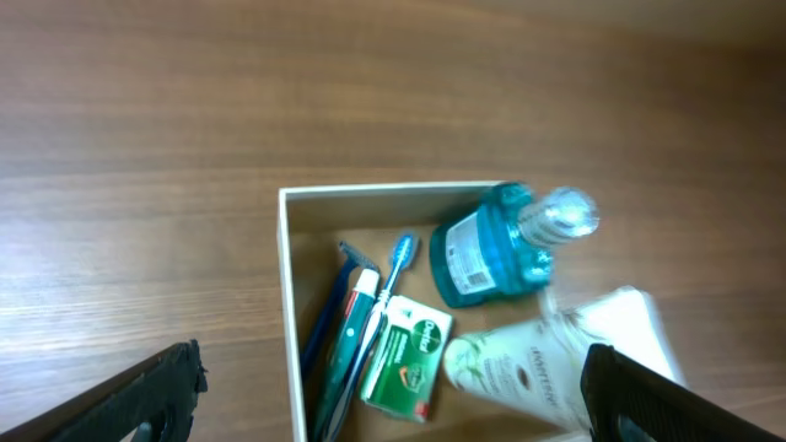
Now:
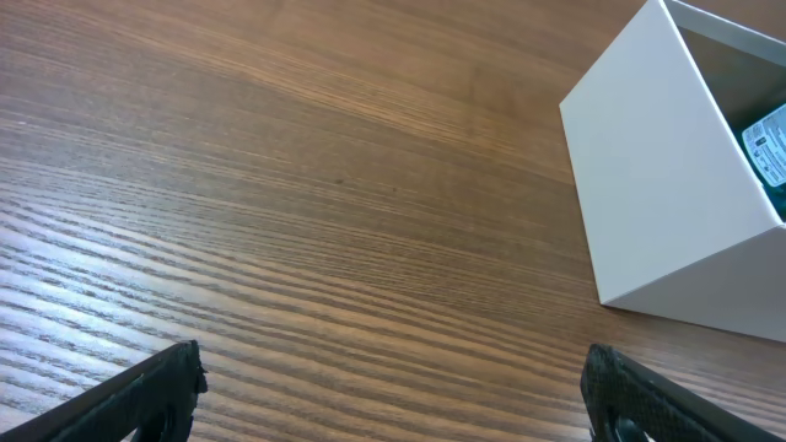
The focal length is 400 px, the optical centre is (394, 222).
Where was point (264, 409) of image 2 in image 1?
out of view
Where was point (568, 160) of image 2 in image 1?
[282, 305]
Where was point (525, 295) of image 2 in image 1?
out of view
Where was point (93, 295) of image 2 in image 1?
out of view
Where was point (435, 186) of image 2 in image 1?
hidden
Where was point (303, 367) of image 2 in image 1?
out of view
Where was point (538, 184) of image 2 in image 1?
[245, 353]
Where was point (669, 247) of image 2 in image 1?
out of view
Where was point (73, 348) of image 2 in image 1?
out of view
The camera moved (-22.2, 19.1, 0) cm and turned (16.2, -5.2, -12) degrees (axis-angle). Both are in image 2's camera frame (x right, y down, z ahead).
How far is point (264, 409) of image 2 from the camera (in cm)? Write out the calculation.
Match in image 1: out of view, so can't triangulate
Depth ≈ 16.6 cm
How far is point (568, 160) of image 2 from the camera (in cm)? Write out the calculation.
Match in image 1: (282, 305)
Lens distortion: small
Corrected for the turn = (282, 305) rotated by (-16.2, 5.2, 12) degrees = (283, 405)
Disparity in x = 283 - 568 = -285 px
Pixels from centre = 283 - 394 = -111 px
Depth = (focal length × move right - pixels from centre × move ahead) / disparity = (400 × (-22.2) - (-111) × 0) / (-285) = (-8880 - 0) / (-285) = -8880 / (-285) = 31.2 cm
